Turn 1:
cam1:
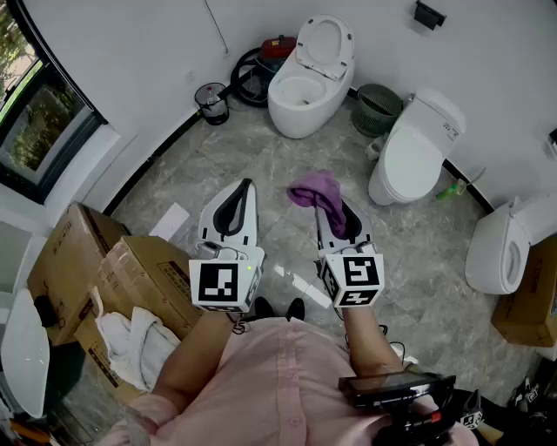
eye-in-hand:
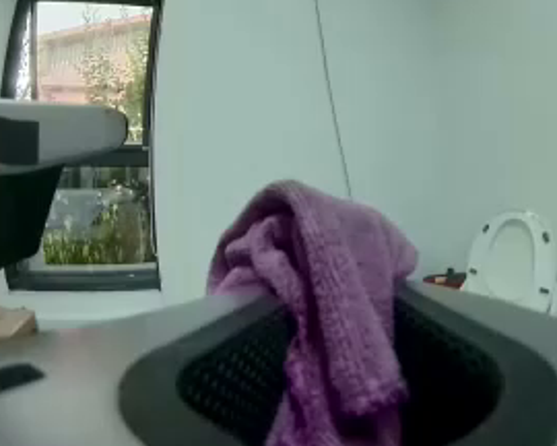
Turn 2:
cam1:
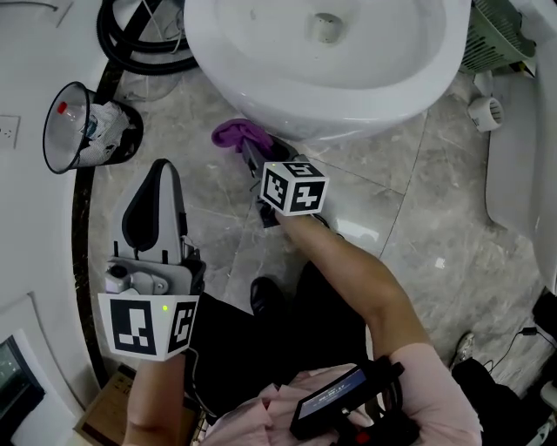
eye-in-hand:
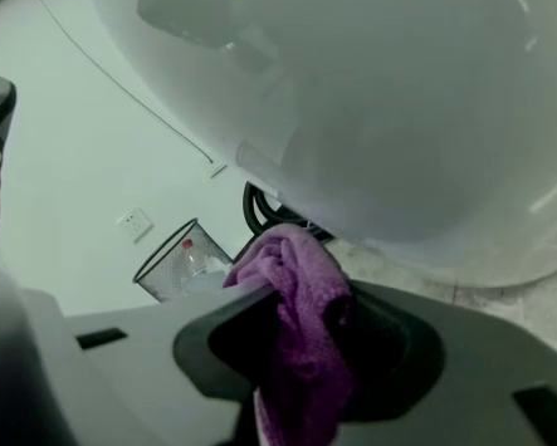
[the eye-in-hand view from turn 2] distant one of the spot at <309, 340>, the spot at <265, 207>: spot at <265, 207>
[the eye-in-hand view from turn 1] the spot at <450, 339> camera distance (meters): 0.07
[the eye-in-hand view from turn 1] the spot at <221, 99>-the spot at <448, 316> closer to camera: spot at <448, 316>
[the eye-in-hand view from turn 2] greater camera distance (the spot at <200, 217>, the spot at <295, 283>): spot at <200, 217>
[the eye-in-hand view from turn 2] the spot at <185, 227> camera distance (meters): 0.61
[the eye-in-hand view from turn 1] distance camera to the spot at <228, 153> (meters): 1.27
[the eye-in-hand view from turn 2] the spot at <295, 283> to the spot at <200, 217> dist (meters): 0.62
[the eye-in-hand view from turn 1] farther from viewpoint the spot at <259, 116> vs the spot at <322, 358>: spot at <259, 116>
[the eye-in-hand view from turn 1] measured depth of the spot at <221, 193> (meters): 1.29
